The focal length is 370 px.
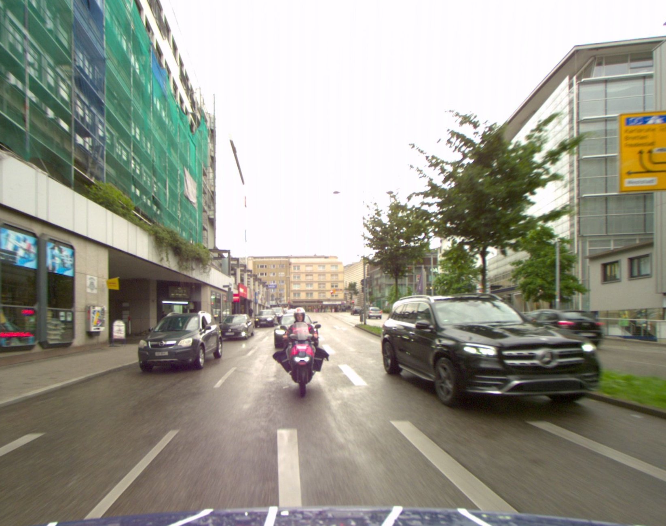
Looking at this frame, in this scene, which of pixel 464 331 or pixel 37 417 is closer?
pixel 37 417

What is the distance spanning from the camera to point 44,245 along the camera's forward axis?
11.1 m

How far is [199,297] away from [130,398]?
76.9 feet

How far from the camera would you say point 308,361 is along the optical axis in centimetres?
730

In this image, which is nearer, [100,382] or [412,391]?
[412,391]

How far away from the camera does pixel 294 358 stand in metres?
7.30

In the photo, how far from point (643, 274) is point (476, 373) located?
33825 mm

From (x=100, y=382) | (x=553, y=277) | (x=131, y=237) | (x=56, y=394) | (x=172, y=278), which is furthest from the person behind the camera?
(x=553, y=277)

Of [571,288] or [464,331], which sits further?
[571,288]

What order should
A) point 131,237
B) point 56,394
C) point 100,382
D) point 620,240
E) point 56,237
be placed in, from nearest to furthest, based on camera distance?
point 56,394
point 100,382
point 56,237
point 131,237
point 620,240

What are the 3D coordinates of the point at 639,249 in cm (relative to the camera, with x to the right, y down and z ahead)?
(2213, -54, 3195)

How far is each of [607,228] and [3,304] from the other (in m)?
44.9

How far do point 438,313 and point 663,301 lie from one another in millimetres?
30229

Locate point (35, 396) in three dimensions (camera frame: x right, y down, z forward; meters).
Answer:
(-6.42, 2.82, 6.67)

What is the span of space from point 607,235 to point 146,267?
39.8 metres

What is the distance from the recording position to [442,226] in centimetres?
1055

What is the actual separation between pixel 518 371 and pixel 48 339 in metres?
13.4

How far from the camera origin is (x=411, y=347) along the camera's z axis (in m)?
7.56

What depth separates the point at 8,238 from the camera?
9.69 metres

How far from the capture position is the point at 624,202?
39.2 metres

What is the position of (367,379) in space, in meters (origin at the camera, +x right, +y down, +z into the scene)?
(0.79, 2.85, 8.94)

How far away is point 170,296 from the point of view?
1069 inches

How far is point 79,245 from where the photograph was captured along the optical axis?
13.1 meters
